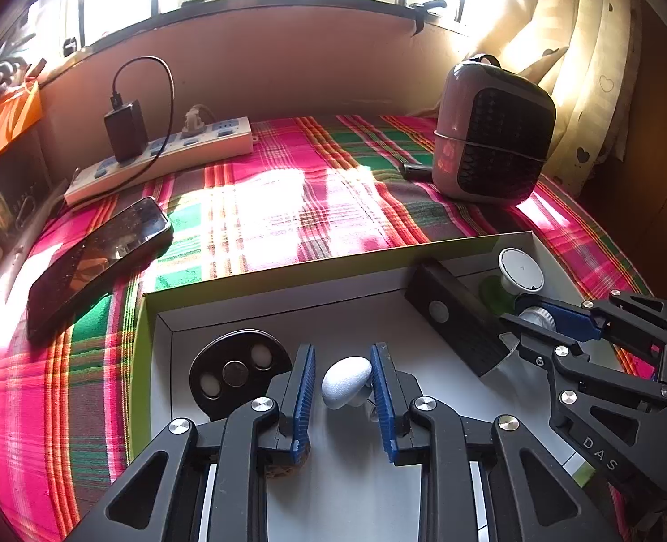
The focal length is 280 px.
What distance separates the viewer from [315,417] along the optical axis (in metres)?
0.111

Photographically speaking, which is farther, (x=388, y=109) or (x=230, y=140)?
(x=388, y=109)

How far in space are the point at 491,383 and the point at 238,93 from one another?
479mm

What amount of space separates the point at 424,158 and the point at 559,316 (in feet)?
0.802

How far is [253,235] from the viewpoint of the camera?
18.8 cm

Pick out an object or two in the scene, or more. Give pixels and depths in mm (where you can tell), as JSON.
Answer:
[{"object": "black phone", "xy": [100, 264]}, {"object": "silver egg-shaped knob", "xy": [345, 381], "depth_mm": 101}, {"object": "black bar", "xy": [458, 317], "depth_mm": 122}, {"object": "black charger", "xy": [126, 131], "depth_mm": 217}, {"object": "black round disc", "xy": [234, 373], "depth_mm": 102}]

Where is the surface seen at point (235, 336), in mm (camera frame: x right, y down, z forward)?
(-41, 27, 109)

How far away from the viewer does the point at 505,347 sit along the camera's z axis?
0.107 m

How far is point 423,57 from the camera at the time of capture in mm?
382

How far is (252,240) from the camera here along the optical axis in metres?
0.185

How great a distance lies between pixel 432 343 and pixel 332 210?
0.411ft

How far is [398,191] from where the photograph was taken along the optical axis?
9.27 inches

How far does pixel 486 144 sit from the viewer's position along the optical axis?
18.3cm

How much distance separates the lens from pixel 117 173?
0.227 m

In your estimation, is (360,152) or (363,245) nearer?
(363,245)

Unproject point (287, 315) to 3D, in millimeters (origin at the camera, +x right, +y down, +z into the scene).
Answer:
(-25, 24, 145)

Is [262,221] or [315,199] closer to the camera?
[262,221]

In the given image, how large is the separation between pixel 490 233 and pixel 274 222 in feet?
0.586
